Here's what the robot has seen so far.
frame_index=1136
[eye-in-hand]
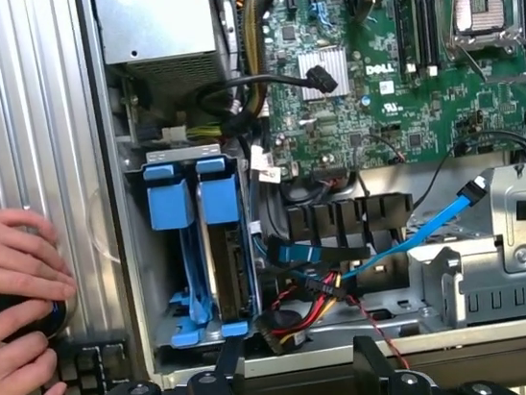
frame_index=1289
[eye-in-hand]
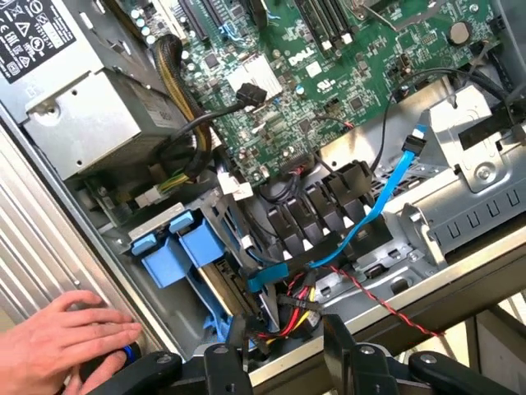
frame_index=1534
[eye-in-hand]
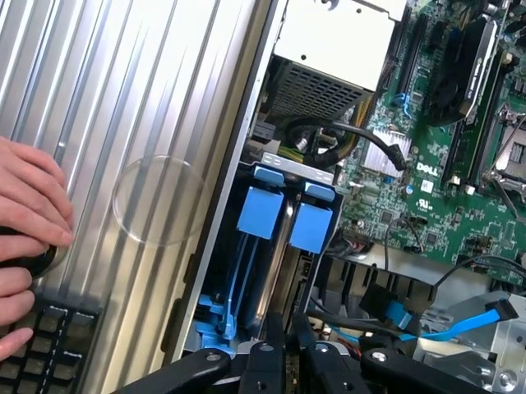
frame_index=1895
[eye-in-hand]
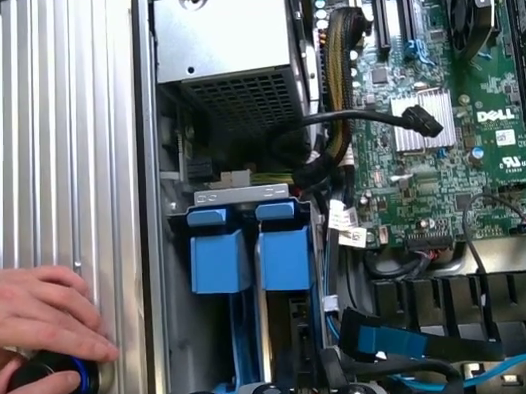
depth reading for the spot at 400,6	32.1 cm
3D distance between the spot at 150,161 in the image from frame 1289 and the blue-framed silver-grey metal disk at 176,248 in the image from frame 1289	12.8 cm
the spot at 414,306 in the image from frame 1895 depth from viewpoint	22.2 cm
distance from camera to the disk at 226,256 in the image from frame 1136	24.0 cm
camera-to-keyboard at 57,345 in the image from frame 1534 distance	29.7 cm
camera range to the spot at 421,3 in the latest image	32.1 cm
